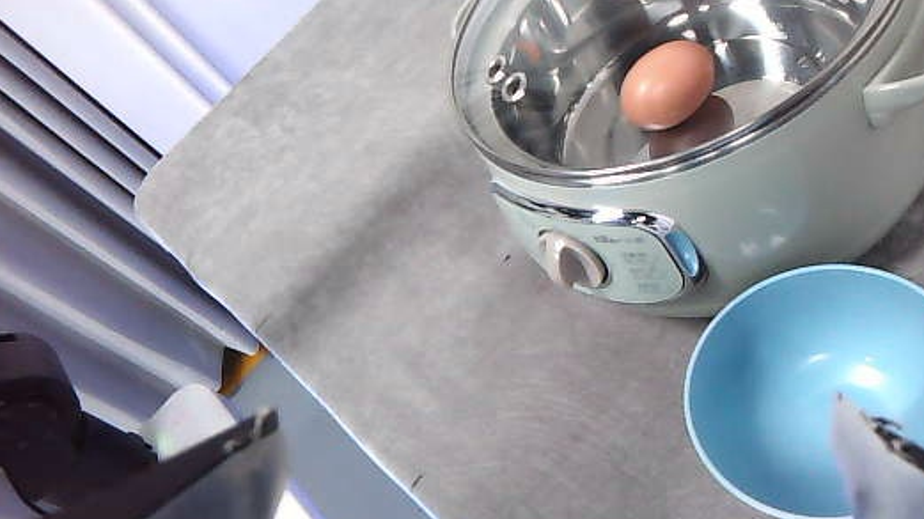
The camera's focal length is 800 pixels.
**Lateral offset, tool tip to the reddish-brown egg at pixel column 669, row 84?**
To be in line with the reddish-brown egg at pixel column 669, row 84, the fingertips should slide 5.7 cm right.

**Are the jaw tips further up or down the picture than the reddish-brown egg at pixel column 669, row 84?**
The jaw tips are further down in the picture.

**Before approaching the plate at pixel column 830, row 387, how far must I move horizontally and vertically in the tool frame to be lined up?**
The alignment correction needed for the plate at pixel column 830, row 387 in the tool frame is 12.7 cm right and 11.6 cm down.

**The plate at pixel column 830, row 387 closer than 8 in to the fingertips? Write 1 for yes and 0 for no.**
0

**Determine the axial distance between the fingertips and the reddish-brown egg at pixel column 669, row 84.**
Ignoring sideways offset, the reddish-brown egg at pixel column 669, row 84 is ahead of the fingertips along the gripper's pointing direction by 33.5 cm.

